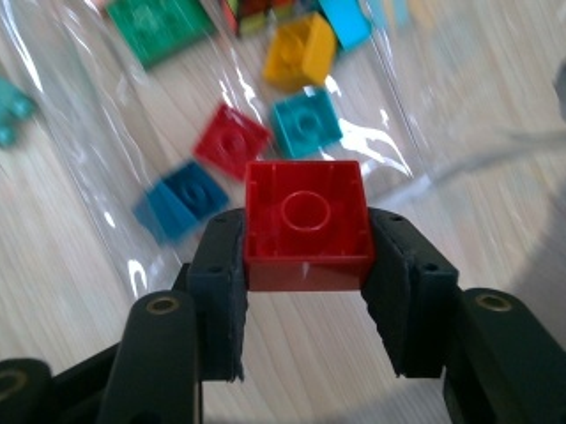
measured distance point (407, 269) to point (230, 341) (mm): 36
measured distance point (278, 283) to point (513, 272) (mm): 234
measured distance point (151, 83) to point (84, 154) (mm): 52
